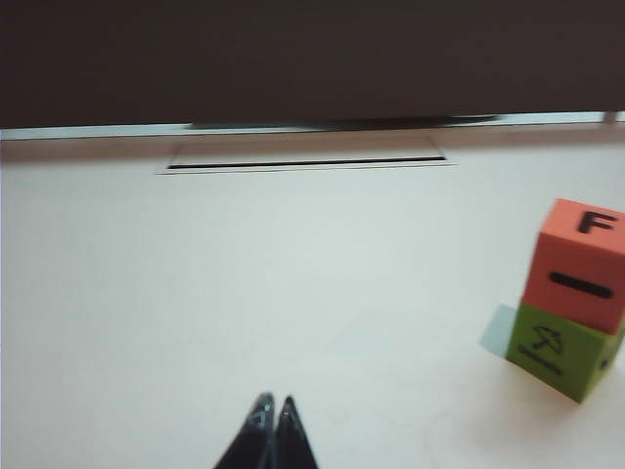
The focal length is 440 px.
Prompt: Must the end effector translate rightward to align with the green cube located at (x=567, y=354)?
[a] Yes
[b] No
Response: a

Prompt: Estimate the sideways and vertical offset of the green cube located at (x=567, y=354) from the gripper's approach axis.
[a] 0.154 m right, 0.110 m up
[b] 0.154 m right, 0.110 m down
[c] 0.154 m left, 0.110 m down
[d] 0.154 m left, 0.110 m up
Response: b

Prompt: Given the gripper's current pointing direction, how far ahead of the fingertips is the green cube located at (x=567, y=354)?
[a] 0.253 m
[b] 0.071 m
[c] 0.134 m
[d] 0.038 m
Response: c

